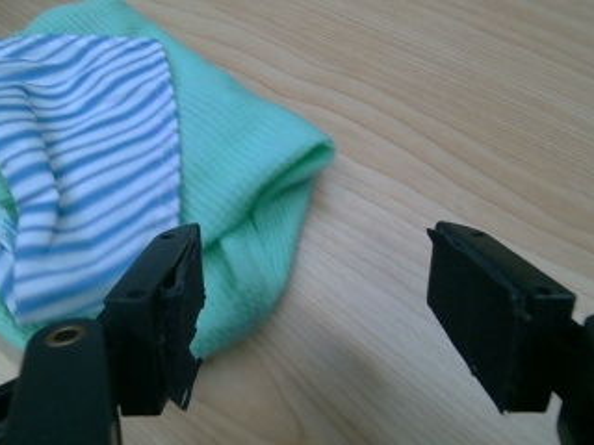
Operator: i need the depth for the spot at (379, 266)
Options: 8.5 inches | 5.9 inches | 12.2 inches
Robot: 5.9 inches
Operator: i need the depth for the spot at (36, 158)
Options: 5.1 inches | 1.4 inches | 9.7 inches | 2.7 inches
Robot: 5.1 inches
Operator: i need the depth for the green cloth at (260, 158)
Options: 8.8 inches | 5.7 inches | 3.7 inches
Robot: 5.7 inches
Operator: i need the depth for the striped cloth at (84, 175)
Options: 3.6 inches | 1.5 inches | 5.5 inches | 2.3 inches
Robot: 5.5 inches
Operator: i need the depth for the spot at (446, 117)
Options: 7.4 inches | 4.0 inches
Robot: 7.4 inches
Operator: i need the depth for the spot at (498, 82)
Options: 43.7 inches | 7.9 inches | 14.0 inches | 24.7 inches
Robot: 7.9 inches
